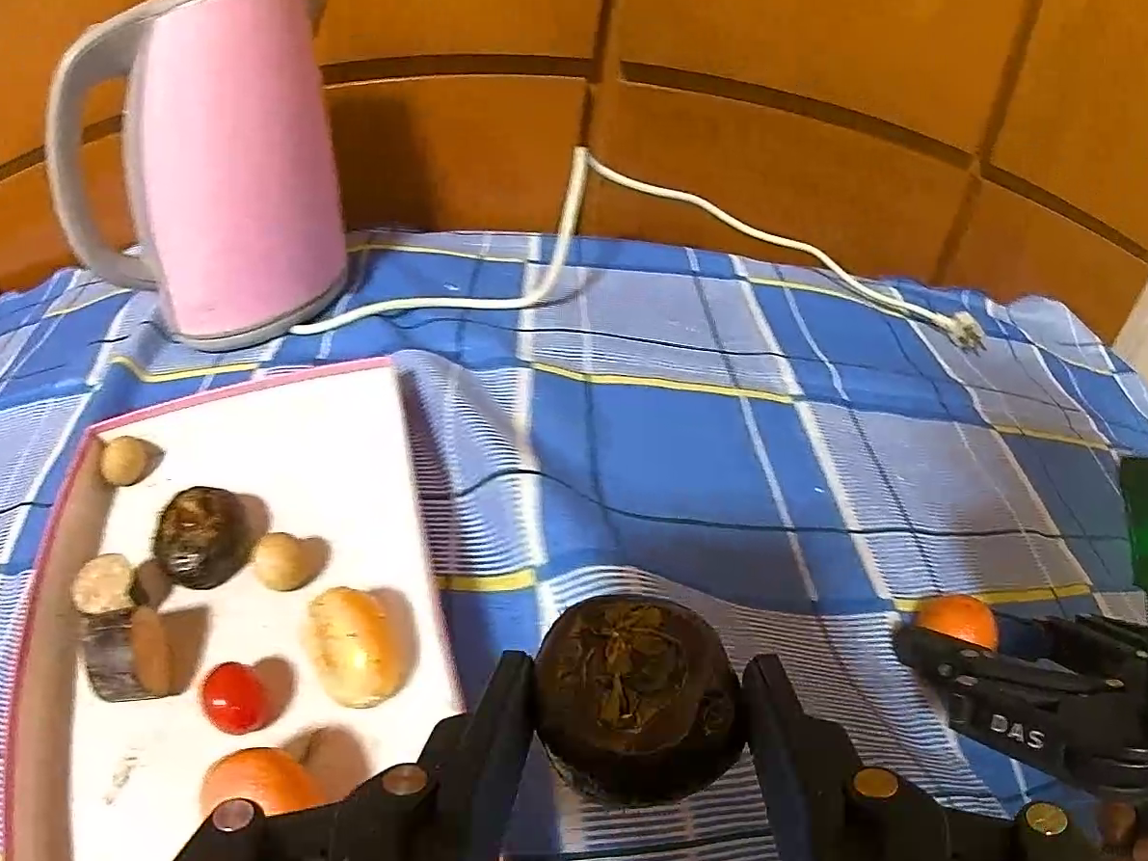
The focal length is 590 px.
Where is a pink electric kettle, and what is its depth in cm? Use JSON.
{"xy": [231, 168], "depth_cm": 23.9}
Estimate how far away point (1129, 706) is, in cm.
13.2
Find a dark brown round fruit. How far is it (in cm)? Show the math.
Location: (636, 698)
Endpoints: (540, 706), (741, 693)
Size in the image = sqrt((741 - 540)^2 + (706 - 693)^2) = 201 px
True size ≈ 3.9 cm
Distance = focal length * true size / size in the image = 590 * 3.9 / 201 = 11.4 cm
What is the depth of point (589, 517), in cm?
24.5
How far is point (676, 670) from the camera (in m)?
0.109
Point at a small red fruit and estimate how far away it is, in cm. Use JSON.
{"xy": [236, 695], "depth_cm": 16.0}
